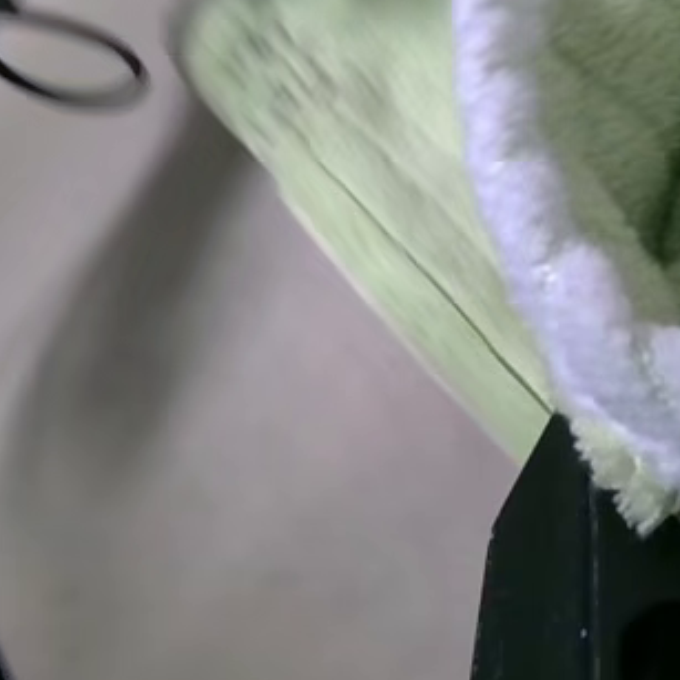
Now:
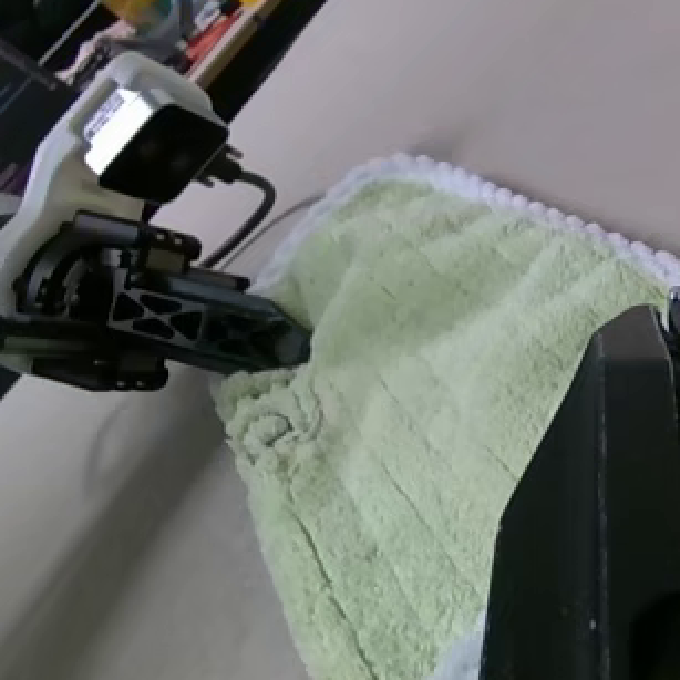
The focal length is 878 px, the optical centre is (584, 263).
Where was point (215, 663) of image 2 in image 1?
[246, 312]
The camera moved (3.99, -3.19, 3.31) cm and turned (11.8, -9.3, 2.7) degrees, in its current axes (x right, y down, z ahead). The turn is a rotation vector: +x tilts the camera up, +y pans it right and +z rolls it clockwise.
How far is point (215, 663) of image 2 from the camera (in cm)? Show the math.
Same point in image 1: (246, 312)
Lens distortion: too large to triangulate
Depth: about 21.9 cm
